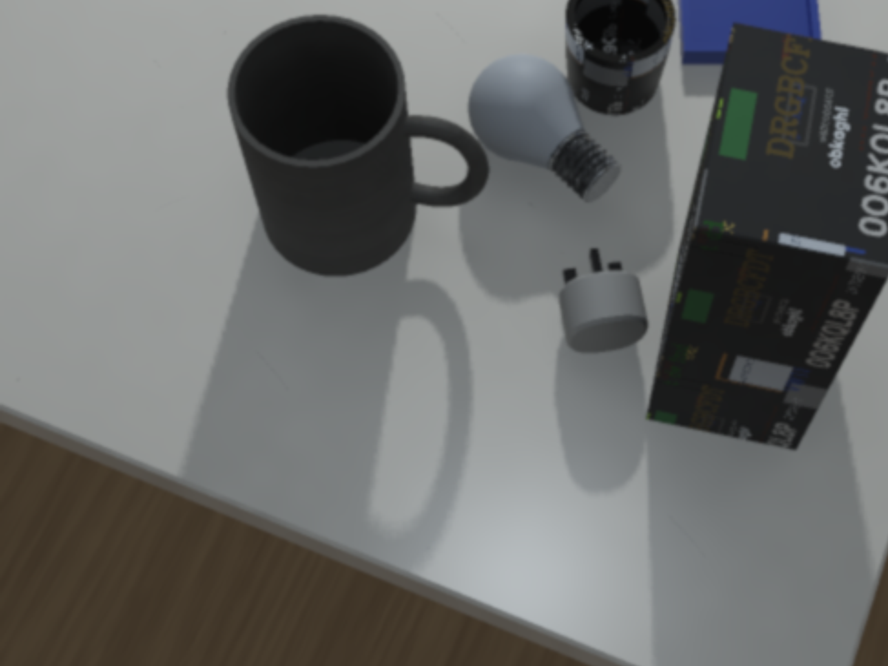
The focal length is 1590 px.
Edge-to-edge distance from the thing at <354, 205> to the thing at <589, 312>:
5.5 cm
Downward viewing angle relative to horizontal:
68°
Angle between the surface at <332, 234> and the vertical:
0°
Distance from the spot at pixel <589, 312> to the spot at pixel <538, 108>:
10.5 cm
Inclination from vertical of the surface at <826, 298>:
0°
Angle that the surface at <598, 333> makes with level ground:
89°
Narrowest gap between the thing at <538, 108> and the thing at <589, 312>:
2.8 cm
